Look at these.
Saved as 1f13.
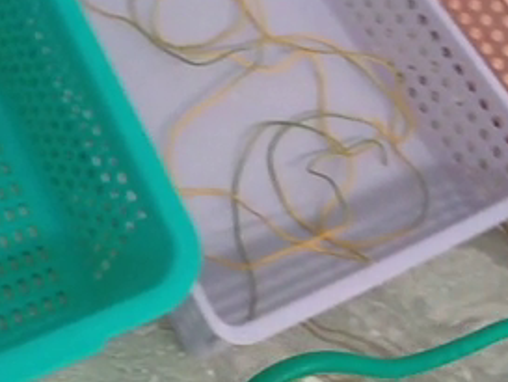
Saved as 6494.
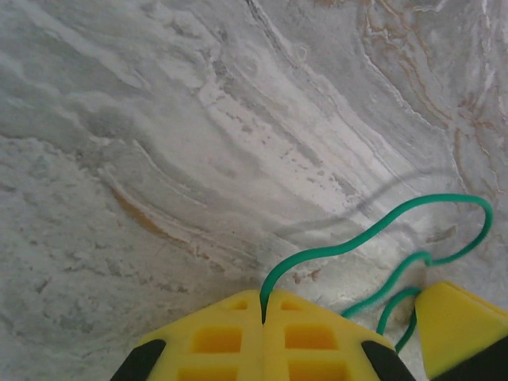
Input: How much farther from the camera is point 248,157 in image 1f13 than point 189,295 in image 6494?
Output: 40.9 centimetres
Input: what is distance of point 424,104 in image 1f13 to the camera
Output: about 53.8 centimetres
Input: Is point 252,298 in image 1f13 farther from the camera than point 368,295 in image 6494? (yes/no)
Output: yes
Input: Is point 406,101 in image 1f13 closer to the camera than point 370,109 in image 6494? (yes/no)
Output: no
